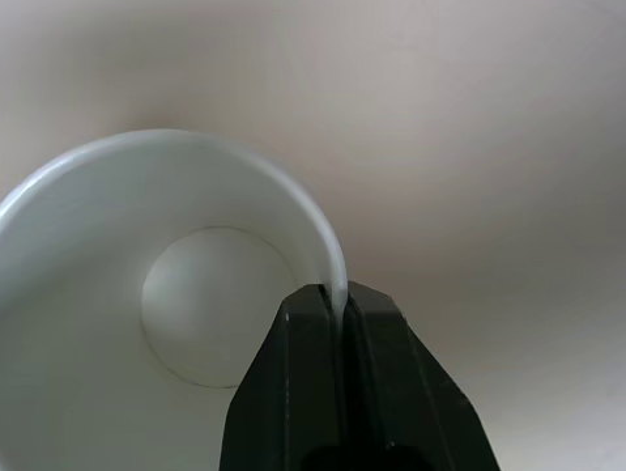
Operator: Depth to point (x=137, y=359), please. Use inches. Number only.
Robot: 5.3
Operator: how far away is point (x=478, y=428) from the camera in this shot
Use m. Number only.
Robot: 0.063
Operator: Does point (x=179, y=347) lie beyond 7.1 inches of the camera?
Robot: nope
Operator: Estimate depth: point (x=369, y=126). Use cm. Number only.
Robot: 16.6
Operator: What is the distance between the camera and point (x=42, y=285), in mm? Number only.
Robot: 99
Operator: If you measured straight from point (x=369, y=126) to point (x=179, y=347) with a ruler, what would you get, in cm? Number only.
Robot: 9.0
